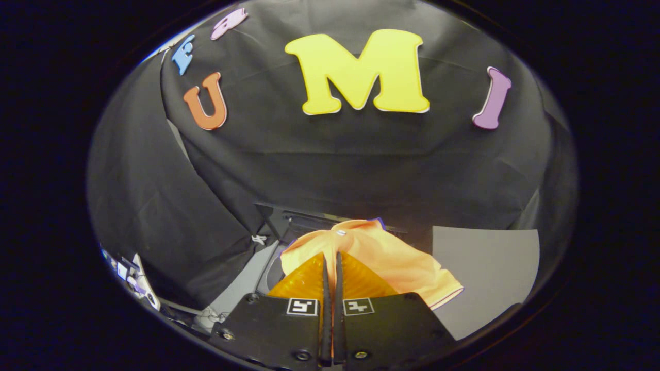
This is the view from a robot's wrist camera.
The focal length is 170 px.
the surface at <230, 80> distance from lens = 377 millimetres
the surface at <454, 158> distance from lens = 462 millimetres
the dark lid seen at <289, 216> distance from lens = 362 millimetres
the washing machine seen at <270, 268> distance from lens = 454 millimetres
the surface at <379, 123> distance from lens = 446 millimetres
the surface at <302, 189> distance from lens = 771 millimetres
